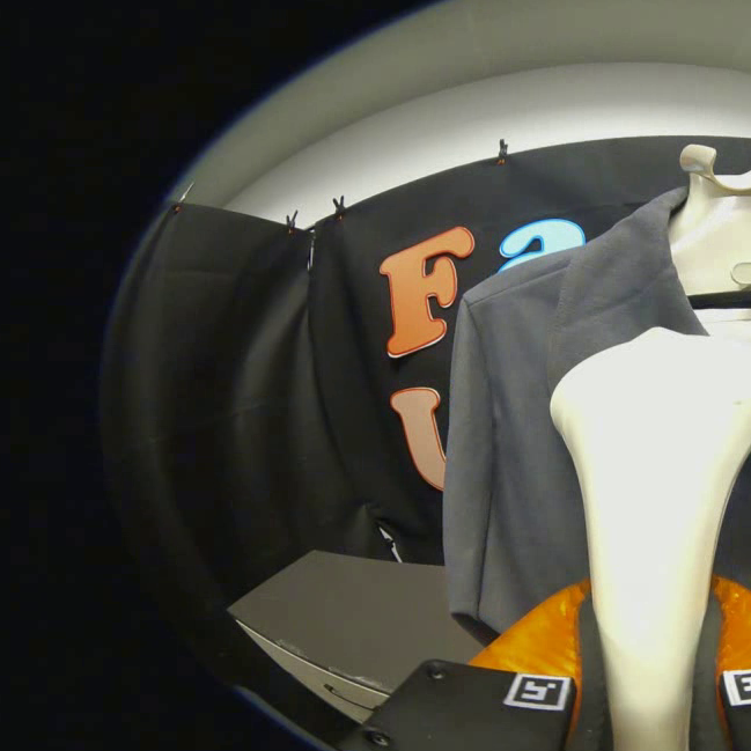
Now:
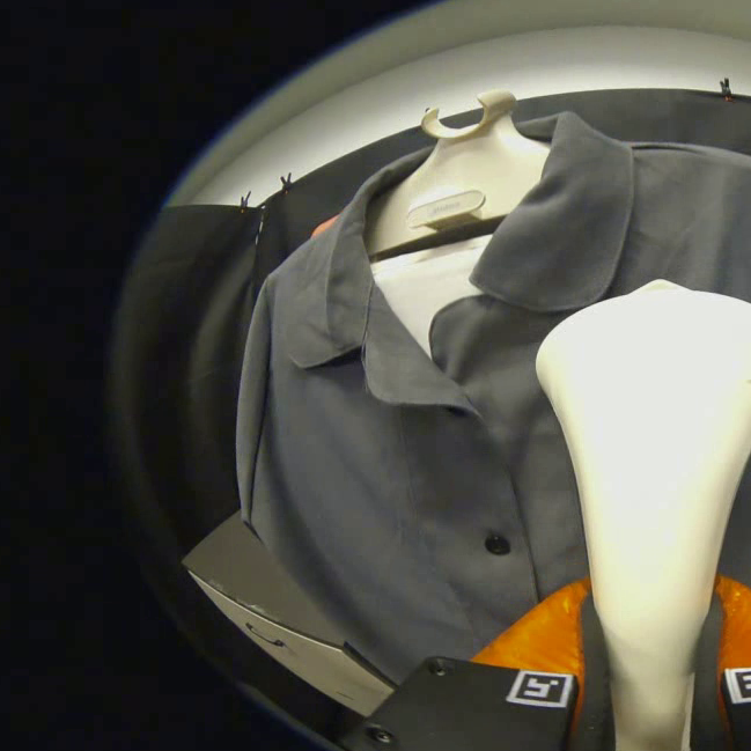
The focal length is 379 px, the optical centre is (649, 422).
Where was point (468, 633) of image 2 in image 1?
hidden
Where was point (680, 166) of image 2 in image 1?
out of view
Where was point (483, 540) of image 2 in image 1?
out of view
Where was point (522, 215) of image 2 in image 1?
out of view
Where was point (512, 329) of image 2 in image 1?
out of view
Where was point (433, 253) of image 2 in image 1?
out of view
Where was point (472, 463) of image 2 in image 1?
out of view
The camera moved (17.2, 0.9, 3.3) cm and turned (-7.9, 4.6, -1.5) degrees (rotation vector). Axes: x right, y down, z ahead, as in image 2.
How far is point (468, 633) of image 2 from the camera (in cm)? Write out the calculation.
Same point in image 1: hidden, so can't triangulate
Depth by eye: about 22.3 cm
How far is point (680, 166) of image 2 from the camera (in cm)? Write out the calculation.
Same point in image 1: out of view, so can't triangulate
Depth by eye: about 16.9 cm
